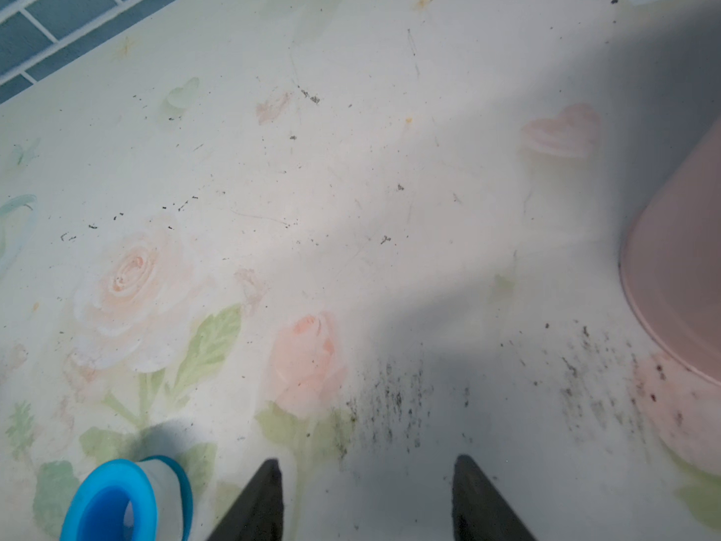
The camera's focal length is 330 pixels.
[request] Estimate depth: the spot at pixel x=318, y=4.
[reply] 11.5 inches
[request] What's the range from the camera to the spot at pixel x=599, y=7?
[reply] 8.2 inches
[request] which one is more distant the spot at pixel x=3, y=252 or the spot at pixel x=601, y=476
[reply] The spot at pixel x=3, y=252
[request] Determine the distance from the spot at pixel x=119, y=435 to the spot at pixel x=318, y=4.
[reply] 13.3 inches
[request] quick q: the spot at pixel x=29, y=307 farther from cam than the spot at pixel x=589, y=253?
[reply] Yep
